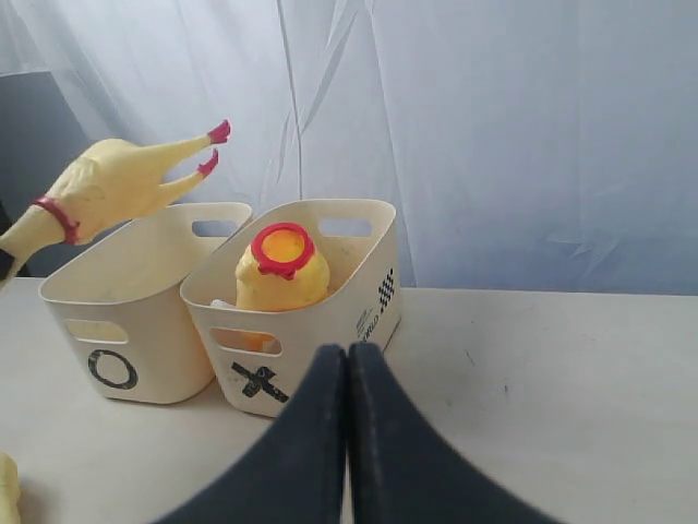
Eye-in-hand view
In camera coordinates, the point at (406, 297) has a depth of 0.71 m.
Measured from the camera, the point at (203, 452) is 0.53 m away.
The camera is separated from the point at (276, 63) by 0.78 m.
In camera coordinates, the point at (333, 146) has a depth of 0.81 m.
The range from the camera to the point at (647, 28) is 0.59 m.
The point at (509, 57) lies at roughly 0.66 m from the camera.
